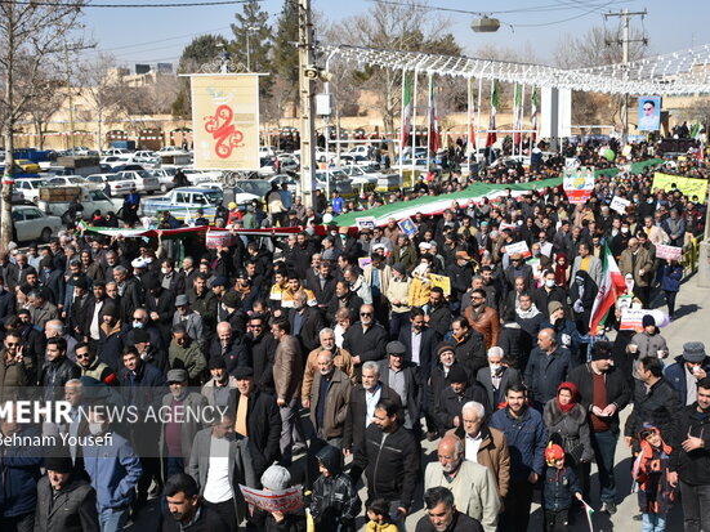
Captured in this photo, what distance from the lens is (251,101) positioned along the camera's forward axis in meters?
20.9

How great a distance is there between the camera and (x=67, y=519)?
219 inches

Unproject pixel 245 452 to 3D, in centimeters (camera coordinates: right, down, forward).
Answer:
(-85, 145, 680)

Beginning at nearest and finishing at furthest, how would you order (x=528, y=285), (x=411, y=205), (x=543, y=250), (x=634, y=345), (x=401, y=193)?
(x=634, y=345) → (x=528, y=285) → (x=543, y=250) → (x=411, y=205) → (x=401, y=193)

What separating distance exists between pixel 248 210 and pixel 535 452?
47.1 ft

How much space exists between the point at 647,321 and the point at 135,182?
34.4 meters

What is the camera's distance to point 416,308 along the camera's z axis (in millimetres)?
9481

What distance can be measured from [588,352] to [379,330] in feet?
10.6

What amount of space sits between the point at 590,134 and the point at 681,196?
45.2m

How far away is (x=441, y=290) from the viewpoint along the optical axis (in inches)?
410

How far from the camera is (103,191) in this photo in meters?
34.3

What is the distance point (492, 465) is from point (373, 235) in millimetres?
9633

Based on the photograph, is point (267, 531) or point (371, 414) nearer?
point (267, 531)

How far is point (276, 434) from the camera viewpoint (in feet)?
23.8

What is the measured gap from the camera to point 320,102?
2124 centimetres

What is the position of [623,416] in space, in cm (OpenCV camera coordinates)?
(306, 172, 1004)

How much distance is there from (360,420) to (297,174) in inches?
1387

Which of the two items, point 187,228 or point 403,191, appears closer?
point 187,228

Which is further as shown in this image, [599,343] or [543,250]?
[543,250]

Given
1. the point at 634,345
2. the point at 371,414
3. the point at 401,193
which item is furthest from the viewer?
the point at 401,193

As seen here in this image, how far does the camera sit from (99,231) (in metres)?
15.9

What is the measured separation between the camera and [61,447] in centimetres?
639

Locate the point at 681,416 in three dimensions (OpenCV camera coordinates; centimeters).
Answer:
(251, 116, 678)
